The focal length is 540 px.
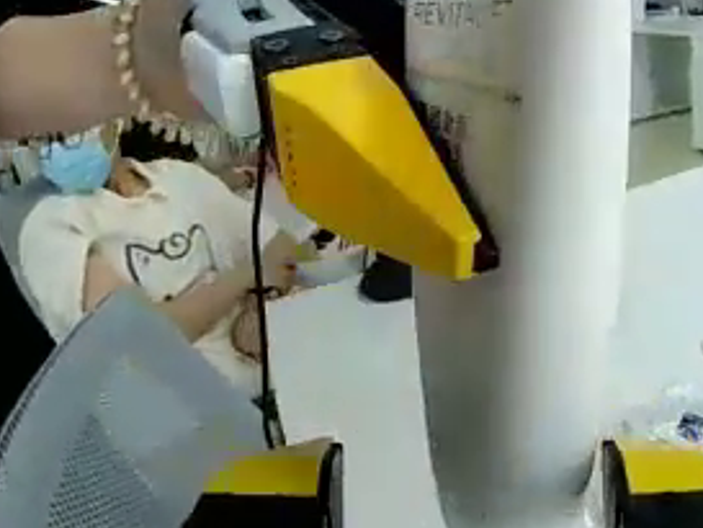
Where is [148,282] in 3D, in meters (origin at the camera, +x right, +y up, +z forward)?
(-0.328, -0.034, 0.830)

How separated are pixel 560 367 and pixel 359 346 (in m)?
0.457

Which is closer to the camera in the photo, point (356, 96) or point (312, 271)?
point (356, 96)

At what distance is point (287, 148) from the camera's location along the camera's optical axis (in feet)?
0.329

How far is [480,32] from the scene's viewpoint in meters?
0.071

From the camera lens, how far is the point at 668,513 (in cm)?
7.2

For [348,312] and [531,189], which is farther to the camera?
[348,312]

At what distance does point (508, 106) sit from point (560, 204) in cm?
1.5

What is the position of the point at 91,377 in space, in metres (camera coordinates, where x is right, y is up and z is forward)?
(-0.165, -0.072, 0.308)

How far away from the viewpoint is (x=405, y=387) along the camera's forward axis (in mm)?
458

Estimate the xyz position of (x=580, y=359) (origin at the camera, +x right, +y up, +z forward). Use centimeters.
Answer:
(3.5, -1.6, 8.0)

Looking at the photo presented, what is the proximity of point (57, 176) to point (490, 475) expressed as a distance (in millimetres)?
919

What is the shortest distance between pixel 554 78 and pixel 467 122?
1.9 centimetres

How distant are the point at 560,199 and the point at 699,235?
61.6cm

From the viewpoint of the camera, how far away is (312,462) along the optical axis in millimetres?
102

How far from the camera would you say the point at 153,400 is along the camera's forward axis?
13.76 inches

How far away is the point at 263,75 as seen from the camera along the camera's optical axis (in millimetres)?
101

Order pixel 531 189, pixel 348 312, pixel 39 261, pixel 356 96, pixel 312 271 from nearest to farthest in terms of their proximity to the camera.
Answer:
1. pixel 531 189
2. pixel 356 96
3. pixel 348 312
4. pixel 39 261
5. pixel 312 271

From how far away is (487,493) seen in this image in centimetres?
10.3

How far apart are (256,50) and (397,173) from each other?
0.049 meters

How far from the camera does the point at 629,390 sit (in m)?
0.377

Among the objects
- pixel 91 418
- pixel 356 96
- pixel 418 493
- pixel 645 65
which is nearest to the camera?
pixel 356 96

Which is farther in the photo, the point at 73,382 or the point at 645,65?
the point at 645,65
